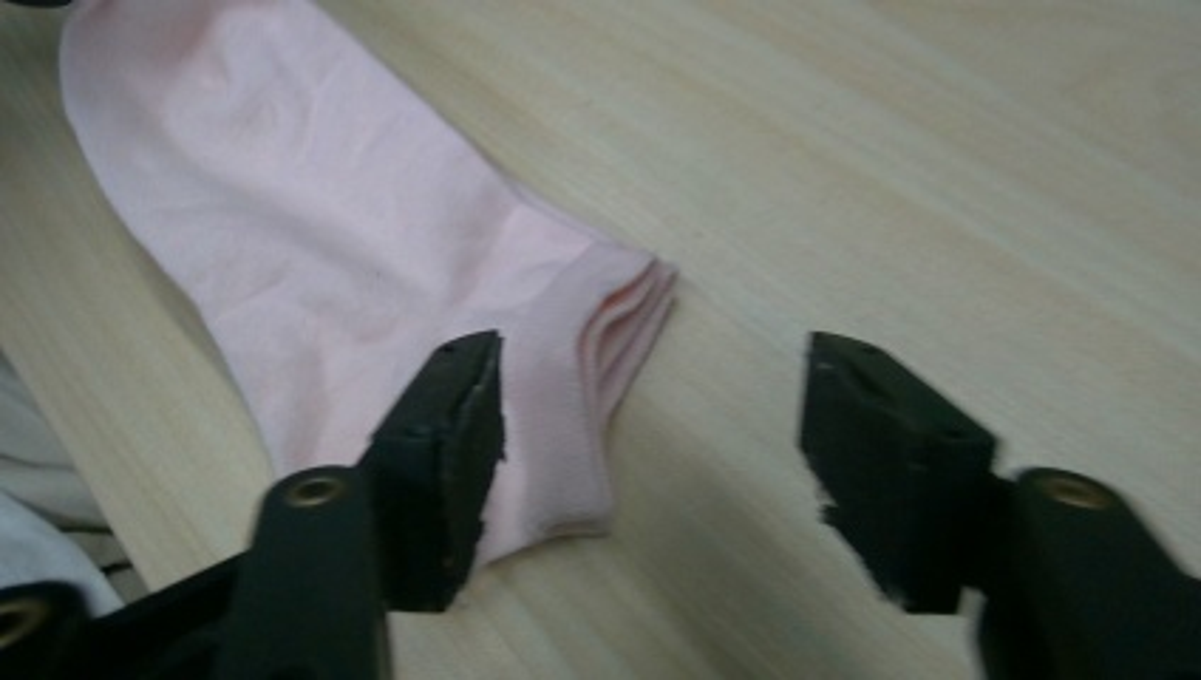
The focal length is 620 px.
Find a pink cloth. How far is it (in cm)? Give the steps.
Location: (352, 247)
Edge pixels: (244, 398), (445, 123)
Size in the image = sqrt((445 - 244)^2 + (398 - 123)^2) = 341 px
Physical size: about 8.6 cm
Depth = focal length * physical size / size in the image = 620 * 8.6 / 341 = 15.6 cm
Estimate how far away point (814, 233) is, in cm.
15.2
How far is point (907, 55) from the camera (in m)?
0.168
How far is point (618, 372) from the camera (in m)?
0.143
